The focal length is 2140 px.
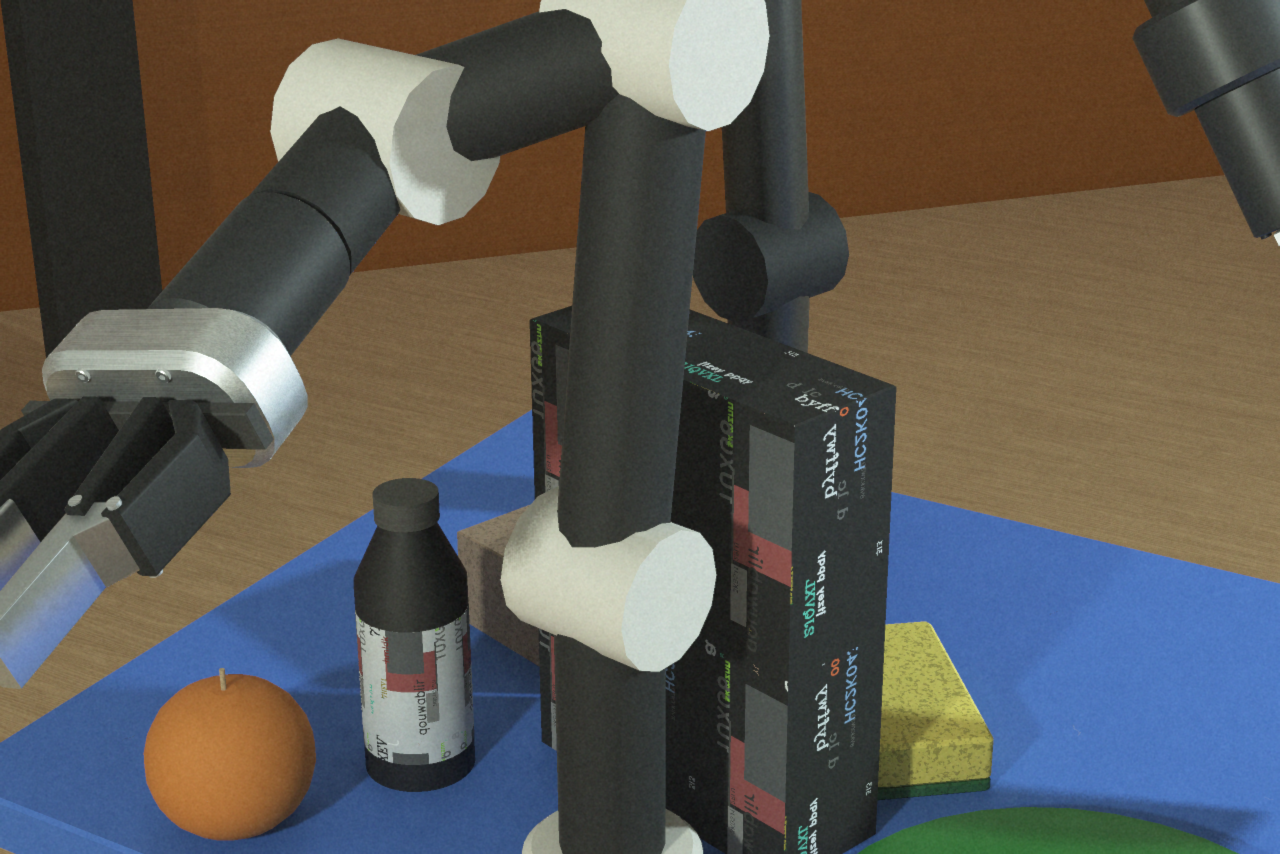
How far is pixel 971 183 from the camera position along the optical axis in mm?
4355

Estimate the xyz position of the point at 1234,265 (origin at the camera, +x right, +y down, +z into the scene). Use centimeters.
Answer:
(111.8, -30.4, 402.0)

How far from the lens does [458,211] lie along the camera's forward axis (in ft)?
2.591

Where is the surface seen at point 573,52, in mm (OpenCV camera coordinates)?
(-24, -135, 768)

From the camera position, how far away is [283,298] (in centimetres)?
70.9

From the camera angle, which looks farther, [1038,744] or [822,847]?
[1038,744]

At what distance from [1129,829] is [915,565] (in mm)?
287

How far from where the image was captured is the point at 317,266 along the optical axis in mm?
723

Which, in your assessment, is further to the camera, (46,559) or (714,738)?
(714,738)

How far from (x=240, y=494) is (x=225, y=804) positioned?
2.238 m

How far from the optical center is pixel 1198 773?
3.332 feet

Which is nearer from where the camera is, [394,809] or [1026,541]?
[394,809]

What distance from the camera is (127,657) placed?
8.863 feet

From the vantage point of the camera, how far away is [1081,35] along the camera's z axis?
4303 mm

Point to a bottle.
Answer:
[413,644]

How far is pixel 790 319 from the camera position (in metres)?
1.200

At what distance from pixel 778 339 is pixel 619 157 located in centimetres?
43.1

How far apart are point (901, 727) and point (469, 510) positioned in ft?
1.215
